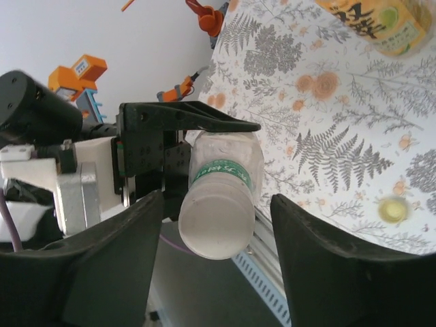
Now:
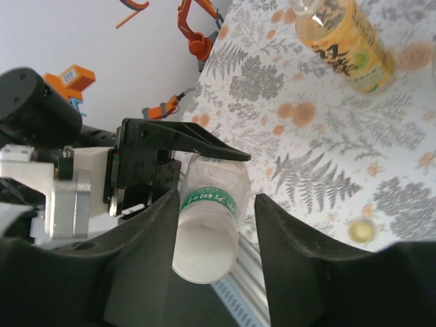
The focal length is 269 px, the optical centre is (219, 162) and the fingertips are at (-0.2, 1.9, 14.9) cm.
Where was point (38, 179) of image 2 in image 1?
[41, 176]
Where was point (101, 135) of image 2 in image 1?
[104, 127]
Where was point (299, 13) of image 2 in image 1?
out of view
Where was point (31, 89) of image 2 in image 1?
[22, 93]
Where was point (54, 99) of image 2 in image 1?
[48, 99]
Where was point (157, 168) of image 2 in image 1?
[165, 152]
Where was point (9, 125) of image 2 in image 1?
[9, 131]
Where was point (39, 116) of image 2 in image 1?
[36, 118]
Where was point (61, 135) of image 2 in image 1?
[63, 133]
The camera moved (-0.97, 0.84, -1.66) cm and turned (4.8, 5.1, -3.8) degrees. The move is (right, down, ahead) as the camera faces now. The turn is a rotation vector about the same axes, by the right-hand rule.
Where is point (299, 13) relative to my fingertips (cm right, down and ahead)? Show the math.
Same point in image 1: out of view, so can't triangulate
Estimated depth ≈ 27.3 cm
Right of the camera ≈ 8.2 cm
Down from the camera ≈ -15.3 cm
Offset = (right, down, depth) - fingertips = (8.2, -15.3, 27.3) - (-0.2, 1.9, 14.9) = (8.4, -17.2, 12.4) cm
Would closing now pinch that exact spot? no
